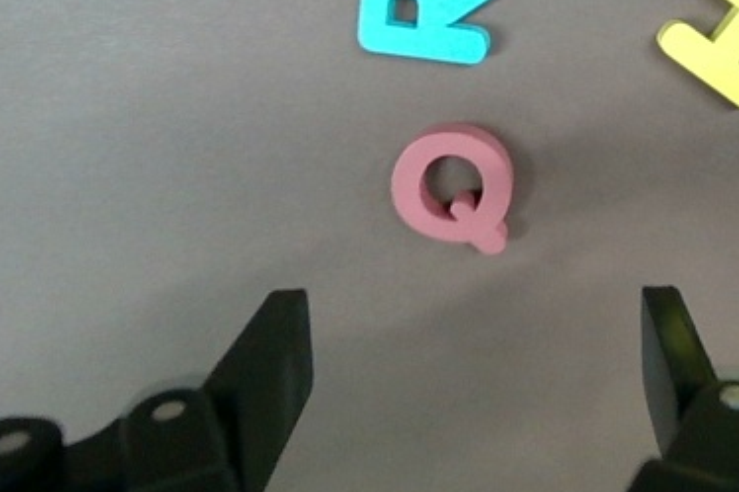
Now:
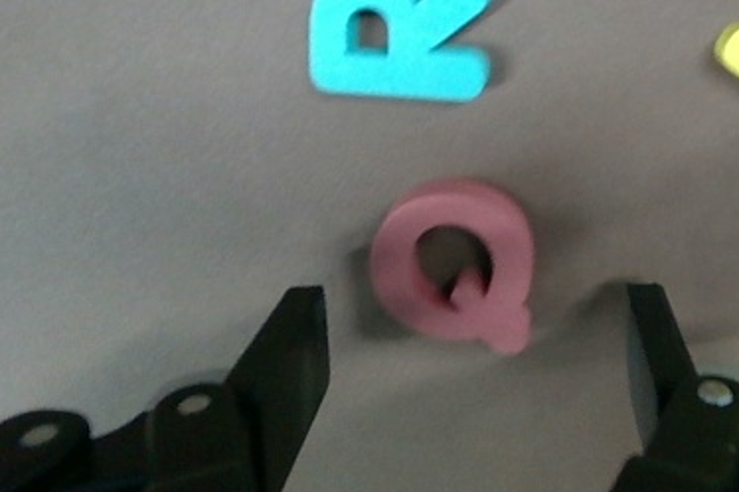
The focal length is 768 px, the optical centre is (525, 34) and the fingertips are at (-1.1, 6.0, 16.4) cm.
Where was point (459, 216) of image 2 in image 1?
[460, 149]
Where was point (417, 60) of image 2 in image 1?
[438, 32]
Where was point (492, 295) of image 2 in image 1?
[481, 210]
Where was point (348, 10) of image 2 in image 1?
out of view
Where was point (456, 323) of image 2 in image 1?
[453, 229]
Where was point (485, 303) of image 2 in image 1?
[475, 216]
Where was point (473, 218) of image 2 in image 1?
[470, 151]
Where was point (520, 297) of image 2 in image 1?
[501, 213]
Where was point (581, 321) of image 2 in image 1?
[546, 233]
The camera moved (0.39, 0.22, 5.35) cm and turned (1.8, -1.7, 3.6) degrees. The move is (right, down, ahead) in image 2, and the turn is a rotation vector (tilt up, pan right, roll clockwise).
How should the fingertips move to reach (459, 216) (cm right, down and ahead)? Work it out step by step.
Same point in image 1: (460, 149)
Lens distortion: small
With the camera's turn undone = (460, 149) rotated by (-1.8, 1.7, -3.6) degrees = (491, 177)
Shift in y = 177 - 216 = -39 px
Pixels from centre = 177 - 34 = 143 px
Depth = (focal length * move down - pixels from centre * move ahead) / shift = (768 * 0.22 - 143 * 5.35) / (-39) = (168.96 - 765.05) / (-39) = -596.09 / (-39) = 15.3 cm
Right of the camera = (x - centre x) * depth / focal length = (459 - 525) * 15.3 / 768 = -1.3 cm
Down from the camera = (y - centre y) * depth / focal length = (216 - 34) * 15.3 / 768 = 3.6 cm
Offset = (right, down, depth) - fingertips = (-1.3, 3.6, 15.3) - (-1.1, 6.0, 16.4) = (-0.2, -2.4, -1.1) cm
Would the fingertips close on that exact spot? no
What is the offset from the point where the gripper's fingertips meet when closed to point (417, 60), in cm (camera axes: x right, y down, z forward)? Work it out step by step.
Same point in image 1: (438, 32)
Lens distortion: small
With the camera's turn undone = (438, 32) rotated by (-1.8, 1.7, -3.6) degrees = (462, 61)
Shift in x = 462 - 417 = 45 px
Pixels from centre = 462 - 525 = -63 px
Depth = (focal length * move right - pixels from centre * move ahead) / shift = (768 * 0.39 - (-63) * 5.35) / 45 = (299.52 - (-337.05)) / 45 = 636.57 / 45 = 14.1 cm
Right of the camera = (x - centre x) * depth / focal length = (417 - 525) * 14.1 / 768 = -2.0 cm
Down from the camera = (y - centre y) * depth / focal length = (60 - 34) * 14.1 / 768 = 0.5 cm
Offset = (right, down, depth) - fingertips = (-2.0, 0.5, 14.1) - (-1.1, 6.0, 16.4) = (-0.9, -5.5, -2.3) cm
Would the fingertips close on that exact spot? no
